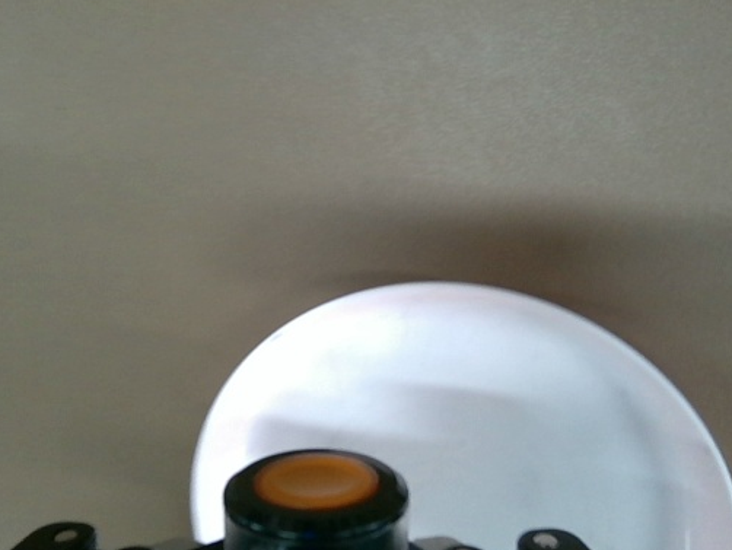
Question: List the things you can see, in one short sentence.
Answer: I can see a white plate, a plain grey-brown surface, and a black cylindrical part with an orange top between dark gripper parts.

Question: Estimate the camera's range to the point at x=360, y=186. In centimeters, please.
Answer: approximately 18.8 cm

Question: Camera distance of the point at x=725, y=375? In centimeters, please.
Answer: approximately 17.1 cm

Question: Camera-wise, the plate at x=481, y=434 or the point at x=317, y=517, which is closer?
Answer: the point at x=317, y=517

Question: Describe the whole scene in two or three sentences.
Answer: A round, shiny white plate rests on a plain grey-brown surface, with a soft shadow beyond its far edge. In front of it, at the bottom of the view, is a black cylindrical part with an orange circle on top. Dark parts with small round fasteners or holes show at the bottom edge on either side.

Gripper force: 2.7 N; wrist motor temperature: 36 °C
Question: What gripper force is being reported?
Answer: 2.7 N

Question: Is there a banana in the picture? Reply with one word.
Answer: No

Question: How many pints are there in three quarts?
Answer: Six pints

